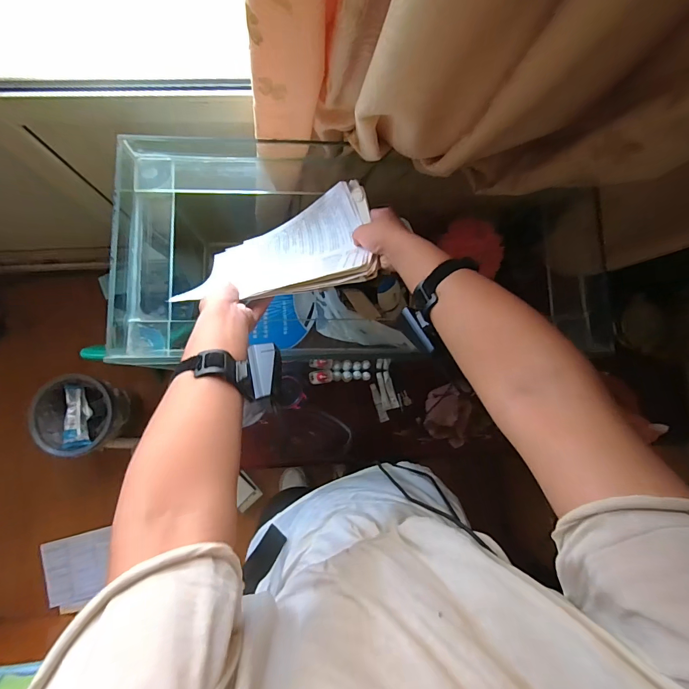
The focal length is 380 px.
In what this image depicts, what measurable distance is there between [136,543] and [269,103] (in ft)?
1.633

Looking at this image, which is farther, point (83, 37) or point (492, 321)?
point (83, 37)

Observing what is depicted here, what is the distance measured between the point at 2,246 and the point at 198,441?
1.564 metres

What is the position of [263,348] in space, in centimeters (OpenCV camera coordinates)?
(-8.7, 0.4, 40.8)

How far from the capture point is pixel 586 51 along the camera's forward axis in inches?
11.10

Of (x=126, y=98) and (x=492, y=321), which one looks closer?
(x=492, y=321)

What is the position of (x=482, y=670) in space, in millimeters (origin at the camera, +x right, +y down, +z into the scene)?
(80, 189, 219)

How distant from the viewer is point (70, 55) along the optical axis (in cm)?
73.3

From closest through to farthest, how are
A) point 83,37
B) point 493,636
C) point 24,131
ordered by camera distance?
point 493,636 → point 24,131 → point 83,37

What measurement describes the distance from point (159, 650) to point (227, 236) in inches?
35.95

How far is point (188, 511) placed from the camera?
0.271 m

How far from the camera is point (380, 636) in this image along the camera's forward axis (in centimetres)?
28.3

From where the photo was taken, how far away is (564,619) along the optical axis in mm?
219

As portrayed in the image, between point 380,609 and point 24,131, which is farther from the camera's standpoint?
point 24,131

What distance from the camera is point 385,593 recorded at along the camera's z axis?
319mm

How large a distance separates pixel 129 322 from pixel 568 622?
607 mm

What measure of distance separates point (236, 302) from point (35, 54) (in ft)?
2.203

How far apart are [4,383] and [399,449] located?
1413 millimetres

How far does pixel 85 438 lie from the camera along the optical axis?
113.9 cm

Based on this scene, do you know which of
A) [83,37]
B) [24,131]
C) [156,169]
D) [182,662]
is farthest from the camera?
[83,37]

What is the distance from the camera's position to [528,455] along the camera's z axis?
289 millimetres

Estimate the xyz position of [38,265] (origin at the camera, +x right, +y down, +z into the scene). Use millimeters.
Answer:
(-1118, -287, 1377)

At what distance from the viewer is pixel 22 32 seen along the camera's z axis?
0.664 metres
